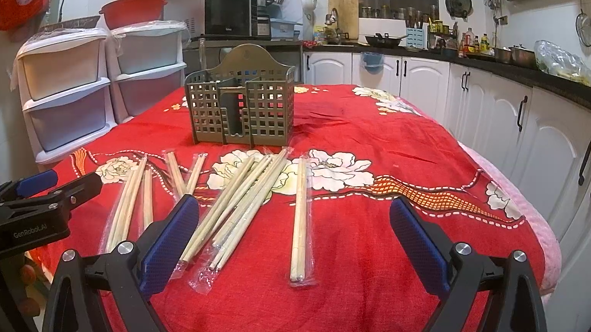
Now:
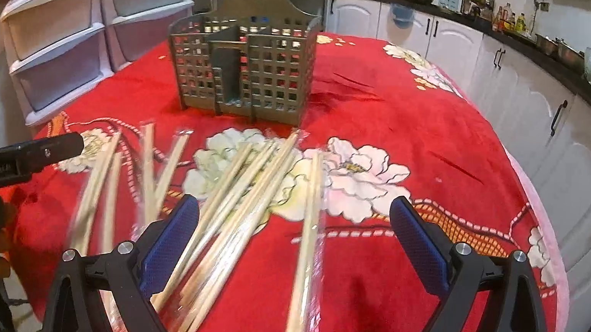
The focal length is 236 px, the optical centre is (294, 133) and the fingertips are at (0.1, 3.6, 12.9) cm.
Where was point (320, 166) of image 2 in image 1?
[304, 166]
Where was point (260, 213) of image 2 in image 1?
[265, 193]
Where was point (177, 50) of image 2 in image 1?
[192, 96]
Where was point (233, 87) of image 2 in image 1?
[235, 123]
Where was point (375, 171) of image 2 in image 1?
[345, 165]
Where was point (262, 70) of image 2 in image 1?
[257, 107]
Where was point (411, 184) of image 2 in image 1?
[373, 169]
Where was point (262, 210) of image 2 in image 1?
[266, 192]
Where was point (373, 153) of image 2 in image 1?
[343, 156]
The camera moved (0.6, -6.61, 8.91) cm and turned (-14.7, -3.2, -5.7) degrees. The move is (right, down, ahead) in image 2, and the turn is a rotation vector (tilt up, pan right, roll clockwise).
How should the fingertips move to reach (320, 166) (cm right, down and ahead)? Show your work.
Same point in image 1: (304, 166)
Lens distortion: small
Without the rotation = (304, 166) rotated by (14.7, 3.2, 5.7) degrees = (317, 107)
Shift in y = 107 - 166 = -59 px
Pixels from centre = 107 - 133 = -26 px
Depth = (focal length * move down - pixels from centre * move ahead) / shift = (236 * (-6.61) - (-26) * 8.91) / (-59) = (-1559.96 - (-231.66)) / (-59) = -1328.3 / (-59) = 22.5 cm
Right of the camera = (x - centre x) * depth / focal length = (320 - 294) * 22.5 / 236 = 2.5 cm
Down from the camera = (y - centre y) * depth / focal length = (166 - 133) * 22.5 / 236 = 3.1 cm
Offset = (right, down, depth) - fingertips = (2.5, 3.1, 22.5) - (0.1, 3.6, 12.9) = (2.4, -0.5, 9.6) cm
Between the fingers? no
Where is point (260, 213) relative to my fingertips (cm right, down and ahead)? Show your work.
Same point in image 1: (265, 193)
Lens distortion: small
Without the rotation = (265, 193) rotated by (14.7, 3.2, 5.7) degrees = (276, 129)
Shift in y = 129 - 213 = -84 px
Pixels from centre = 129 - 133 = -4 px
Depth = (focal length * move down - pixels from centre * move ahead) / shift = (236 * (-6.61) - (-4) * 8.91) / (-84) = (-1559.96 - (-35.64)) / (-84) = -1524.32 / (-84) = 18.1 cm
Right of the camera ≈ -2.7 cm
Down from the camera ≈ 6.5 cm
Offset = (right, down, depth) - fingertips = (-2.7, 6.5, 18.1) - (0.1, 3.6, 12.9) = (-2.8, 2.9, 5.2) cm
Between the fingers? no
